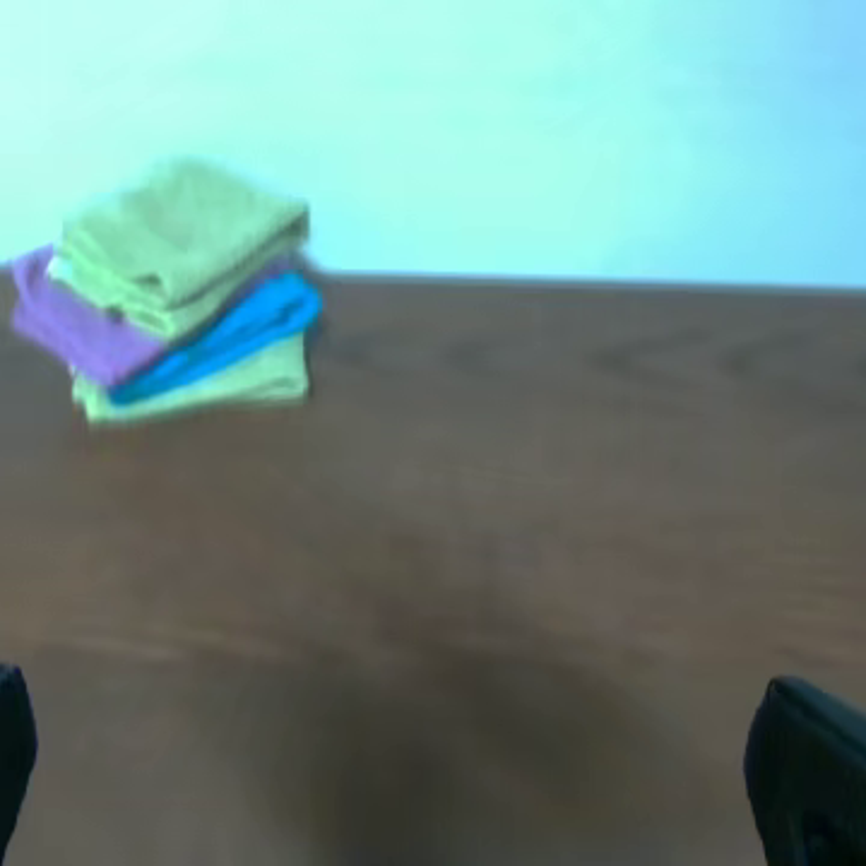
Along the gripper's forward direction, how far do the fingertips have left to the blue cloth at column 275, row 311?
Roughly 43.4 cm ahead of the tips.
How far is the blue cloth displaced sideways from the gripper fingers?
Something like 7.4 cm to the left.
